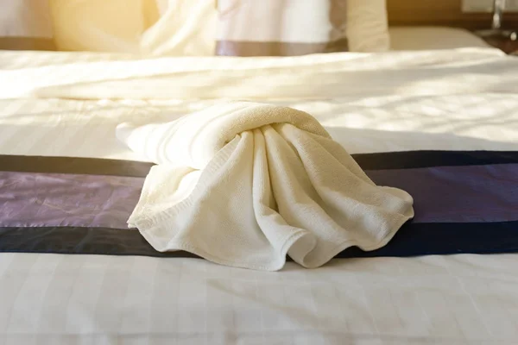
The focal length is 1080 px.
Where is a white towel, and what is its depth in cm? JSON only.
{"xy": [256, 190], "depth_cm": 168.2}
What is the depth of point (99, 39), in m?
2.519
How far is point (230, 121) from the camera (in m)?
1.754
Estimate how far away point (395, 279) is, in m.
1.597
